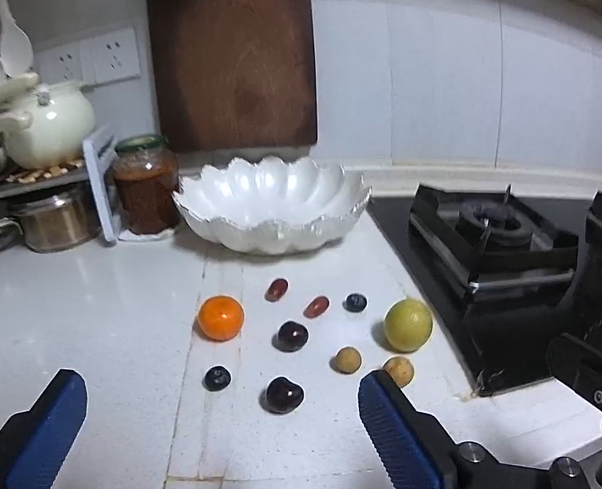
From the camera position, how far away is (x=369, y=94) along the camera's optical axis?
2.162 ft

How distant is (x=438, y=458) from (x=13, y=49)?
2.305 ft

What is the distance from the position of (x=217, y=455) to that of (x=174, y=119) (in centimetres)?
53.7

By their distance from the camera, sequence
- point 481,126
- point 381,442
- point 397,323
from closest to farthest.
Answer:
point 381,442 < point 397,323 < point 481,126

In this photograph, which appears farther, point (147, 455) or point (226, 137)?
point (226, 137)

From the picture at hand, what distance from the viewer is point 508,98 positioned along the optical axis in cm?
68.7

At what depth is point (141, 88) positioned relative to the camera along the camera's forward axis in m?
0.59

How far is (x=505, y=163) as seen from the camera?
75.7 cm

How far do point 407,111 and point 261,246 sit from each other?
1.380 ft

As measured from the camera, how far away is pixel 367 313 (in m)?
0.40

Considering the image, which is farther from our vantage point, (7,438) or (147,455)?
(147,455)

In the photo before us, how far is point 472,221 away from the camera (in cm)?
49.3

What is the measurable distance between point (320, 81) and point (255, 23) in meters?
0.15

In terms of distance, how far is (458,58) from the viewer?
641mm

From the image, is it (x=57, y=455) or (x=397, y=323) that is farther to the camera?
(x=397, y=323)

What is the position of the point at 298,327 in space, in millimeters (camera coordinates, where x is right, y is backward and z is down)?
(-2, -349, 77)

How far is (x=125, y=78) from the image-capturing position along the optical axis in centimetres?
57.6

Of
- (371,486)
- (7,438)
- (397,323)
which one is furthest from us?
(397,323)

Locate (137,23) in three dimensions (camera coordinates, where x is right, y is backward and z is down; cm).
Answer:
(-25.8, -53.7, -38.8)

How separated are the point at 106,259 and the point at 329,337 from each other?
0.34 metres

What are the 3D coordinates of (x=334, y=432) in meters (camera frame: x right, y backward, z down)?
(0.031, -0.271, 0.143)

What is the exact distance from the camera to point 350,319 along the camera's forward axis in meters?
0.39

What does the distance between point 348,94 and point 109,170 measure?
1.407ft
